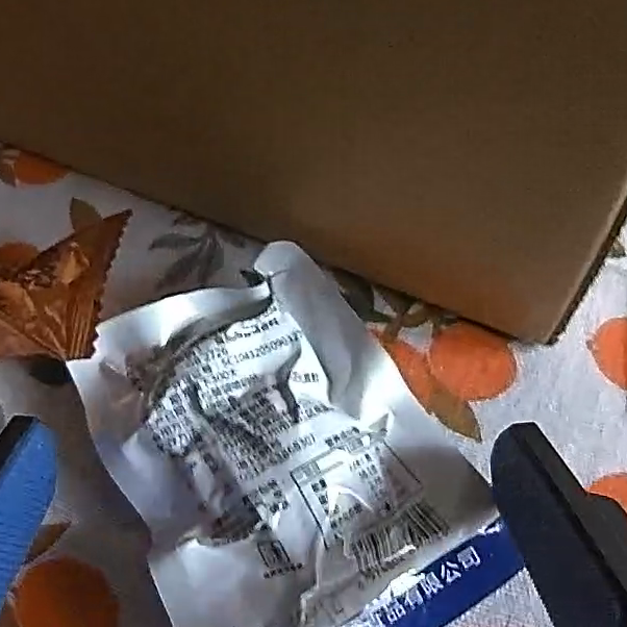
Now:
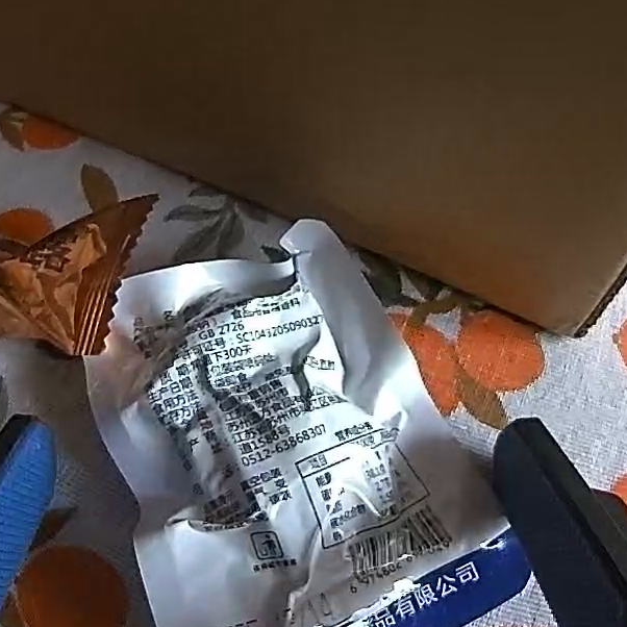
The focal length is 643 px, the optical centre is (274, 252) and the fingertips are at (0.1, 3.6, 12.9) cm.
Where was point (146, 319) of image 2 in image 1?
[136, 355]
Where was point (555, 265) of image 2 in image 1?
[521, 275]
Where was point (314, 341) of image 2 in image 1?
[295, 356]
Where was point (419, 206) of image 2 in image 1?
[381, 226]
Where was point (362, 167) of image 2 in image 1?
[331, 189]
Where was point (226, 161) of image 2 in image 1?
[203, 189]
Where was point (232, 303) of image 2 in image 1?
[215, 330]
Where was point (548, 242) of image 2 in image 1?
[512, 253]
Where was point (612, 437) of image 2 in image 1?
[586, 441]
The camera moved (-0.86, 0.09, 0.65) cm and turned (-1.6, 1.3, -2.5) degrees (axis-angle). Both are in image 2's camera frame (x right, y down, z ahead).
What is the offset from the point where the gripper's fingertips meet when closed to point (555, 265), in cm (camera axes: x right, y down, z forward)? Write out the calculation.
In image 1: (521, 275)
Lens distortion: too large to triangulate
Depth ~ 11.6 cm
Right of the camera ~ 5.4 cm
Down from the camera ~ 0.2 cm
Offset = (right, down, depth) - fingertips = (5.4, 0.2, 11.6) - (0.1, 3.6, 12.9) = (5.3, -3.4, -1.3) cm
Would closing now pinch that exact spot? no
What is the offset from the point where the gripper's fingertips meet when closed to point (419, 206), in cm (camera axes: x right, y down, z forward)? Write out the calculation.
In image 1: (381, 226)
Lens distortion: small
With the camera's turn undone = (381, 226) rotated by (1.6, -1.3, 2.5) degrees = (368, 212)
Shift in x = 368 - 419 = -51 px
Pixels from centre = 368 - 274 = 94 px
Depth = (focal length * move right - pixels from centre * move ahead) / shift = (643 * (-0.86) - 94 * 0.65) / (-51) = (-552.98 - 61.1) / (-51) = -614.08 / (-51) = 12.0 cm
Right of the camera = (x - centre x) * depth / focal length = (419 - 274) * 12.0 / 643 = 2.7 cm
Down from the camera = (y - centre y) * depth / focal length = (206 - 252) * 12.0 / 643 = -0.9 cm
Offset = (right, down, depth) - fingertips = (2.7, -0.9, 12.0) - (0.1, 3.6, 12.9) = (2.6, -4.5, -0.9) cm
Would closing now pinch that exact spot? no
